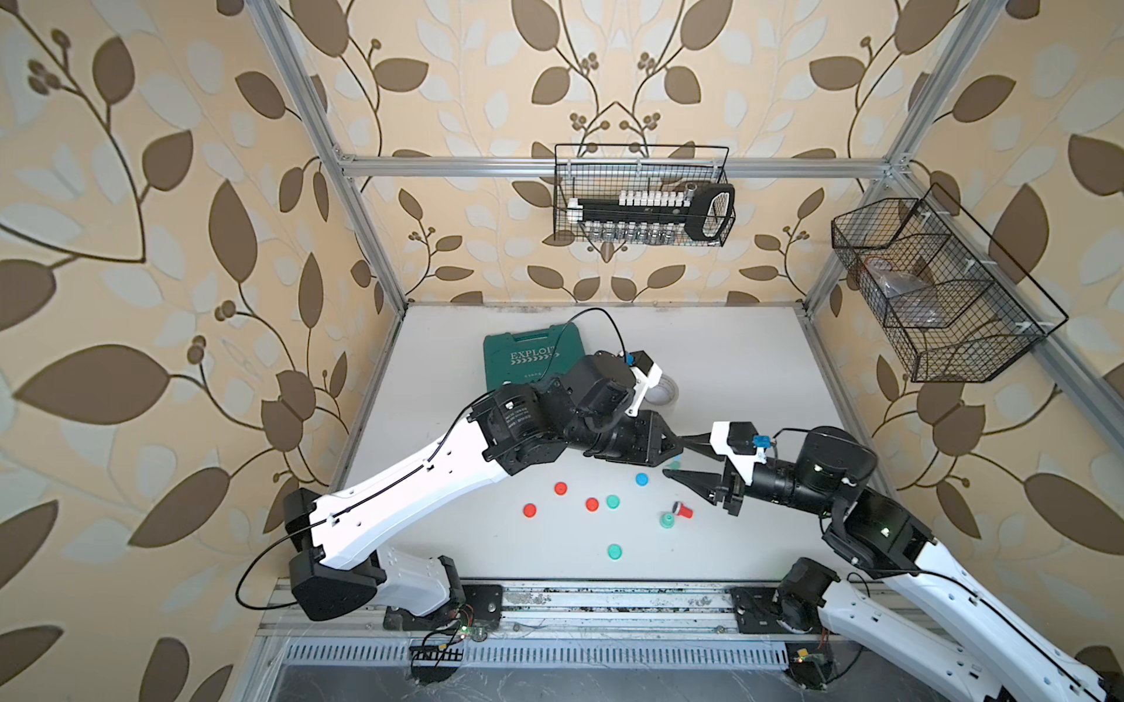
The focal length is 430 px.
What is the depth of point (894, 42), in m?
0.768
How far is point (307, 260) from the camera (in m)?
0.868
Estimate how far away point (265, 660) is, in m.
0.712
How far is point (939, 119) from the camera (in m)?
0.828
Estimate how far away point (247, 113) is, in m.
0.717
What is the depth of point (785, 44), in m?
0.775
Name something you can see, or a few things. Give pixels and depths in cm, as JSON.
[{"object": "green plastic tool case", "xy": [518, 353], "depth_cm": 106.1}, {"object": "black white tool in basket", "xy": [706, 213], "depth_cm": 85.3}, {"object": "plastic bag in basket", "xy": [913, 302], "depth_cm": 71.5}, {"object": "aluminium cage frame", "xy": [887, 168], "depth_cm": 91.9}]
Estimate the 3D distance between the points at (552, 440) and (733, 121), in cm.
78.2
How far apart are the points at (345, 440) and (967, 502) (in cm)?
127.8
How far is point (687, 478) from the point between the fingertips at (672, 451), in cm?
4.3
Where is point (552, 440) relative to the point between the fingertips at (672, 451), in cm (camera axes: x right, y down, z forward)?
-15.9, -5.1, -16.5
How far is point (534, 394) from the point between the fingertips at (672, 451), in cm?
24.1
